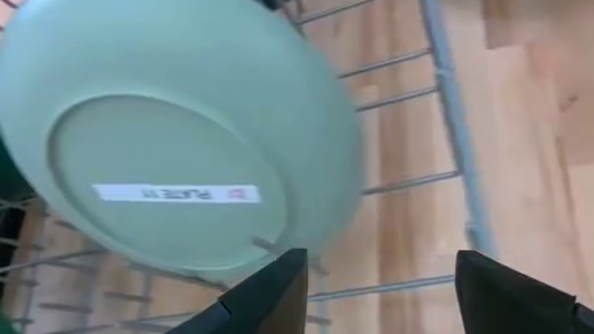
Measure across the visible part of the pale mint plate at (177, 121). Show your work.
Actual span: about 18.1 cm
Edge pixels: (1, 39), (355, 207)
Apparent span = sqrt((355 - 1)^2 + (207 - 39)^2) = 392 px
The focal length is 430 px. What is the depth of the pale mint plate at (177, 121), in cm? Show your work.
Distance from the camera = focal length * actual span / apparent span = 430 * 18.1 / 392 = 19.9 cm
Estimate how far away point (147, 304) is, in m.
0.37
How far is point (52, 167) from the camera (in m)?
0.21
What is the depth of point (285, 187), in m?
0.20
